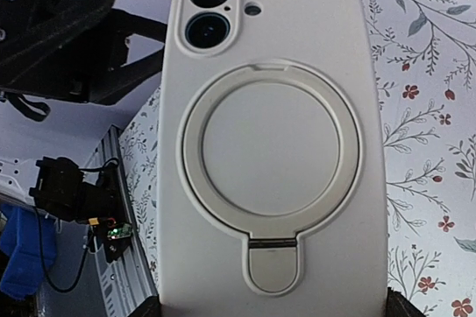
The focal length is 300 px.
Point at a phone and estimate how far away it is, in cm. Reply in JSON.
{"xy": [273, 235], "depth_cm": 8.6}
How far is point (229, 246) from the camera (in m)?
0.086
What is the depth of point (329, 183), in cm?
8.9
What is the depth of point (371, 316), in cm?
8.4
